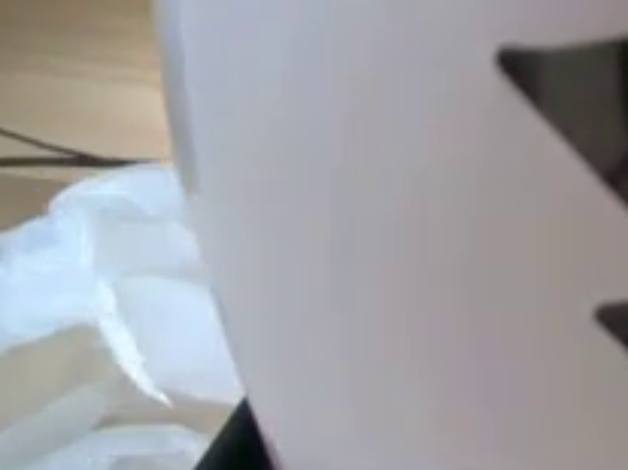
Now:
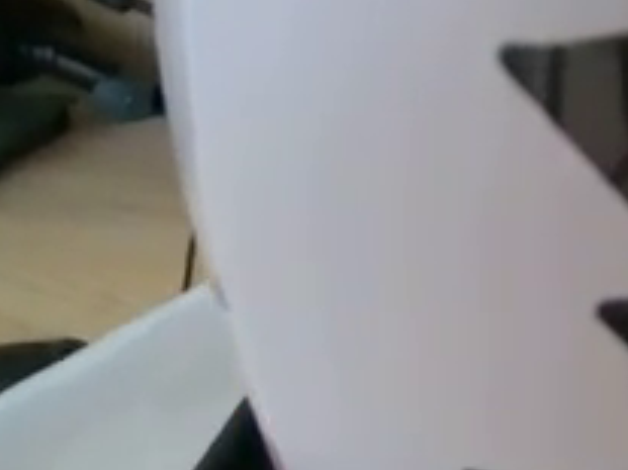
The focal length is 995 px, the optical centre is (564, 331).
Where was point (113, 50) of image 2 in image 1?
out of view
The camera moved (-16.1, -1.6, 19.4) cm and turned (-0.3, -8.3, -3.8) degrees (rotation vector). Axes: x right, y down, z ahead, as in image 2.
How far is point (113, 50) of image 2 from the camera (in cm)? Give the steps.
Same point in image 1: out of view, so can't triangulate
Estimated depth ≈ 55.0 cm
